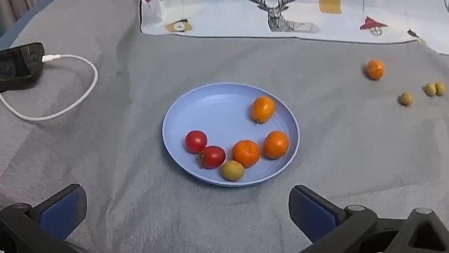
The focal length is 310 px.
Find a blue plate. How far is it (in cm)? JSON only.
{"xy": [214, 109], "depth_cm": 49.3}
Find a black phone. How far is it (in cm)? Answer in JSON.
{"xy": [16, 67], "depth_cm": 32.4}
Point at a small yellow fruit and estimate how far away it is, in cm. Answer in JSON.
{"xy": [404, 99], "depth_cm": 47.7}
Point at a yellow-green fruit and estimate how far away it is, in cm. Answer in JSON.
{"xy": [232, 169], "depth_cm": 39.2}
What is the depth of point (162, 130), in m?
0.437
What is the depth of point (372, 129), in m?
0.449
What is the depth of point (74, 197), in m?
0.125
